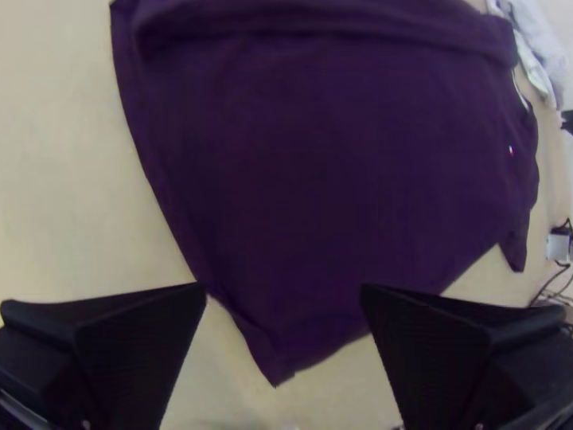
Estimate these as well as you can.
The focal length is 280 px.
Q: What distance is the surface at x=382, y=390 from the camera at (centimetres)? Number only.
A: 24.2
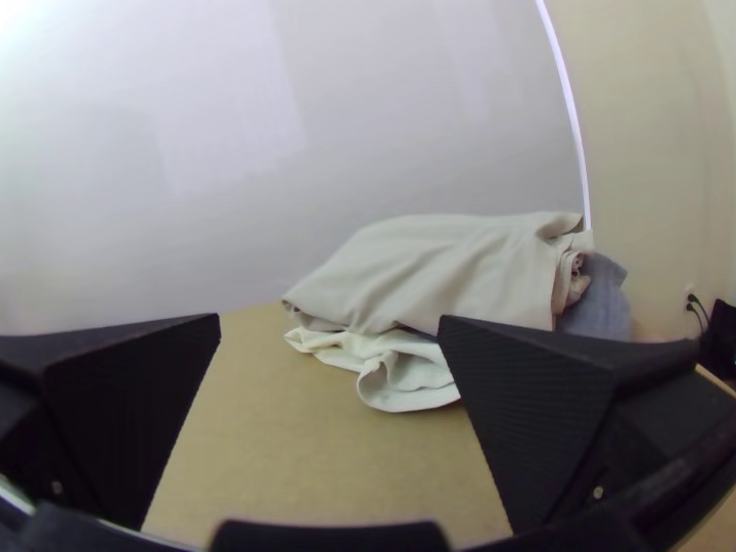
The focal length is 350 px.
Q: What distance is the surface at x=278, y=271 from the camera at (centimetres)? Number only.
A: 68.1
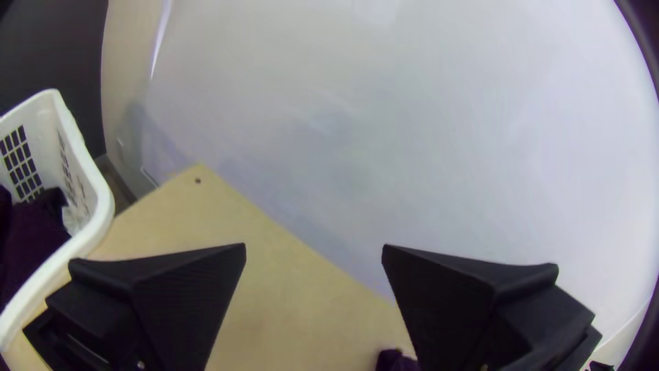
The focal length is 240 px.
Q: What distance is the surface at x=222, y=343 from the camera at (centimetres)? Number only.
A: 16.0
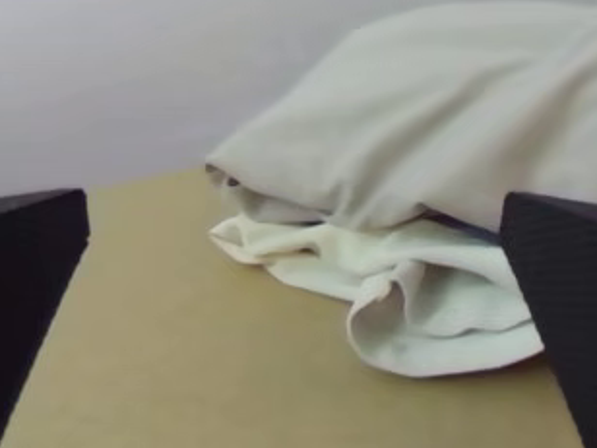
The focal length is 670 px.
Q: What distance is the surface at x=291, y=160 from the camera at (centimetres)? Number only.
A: 35.9
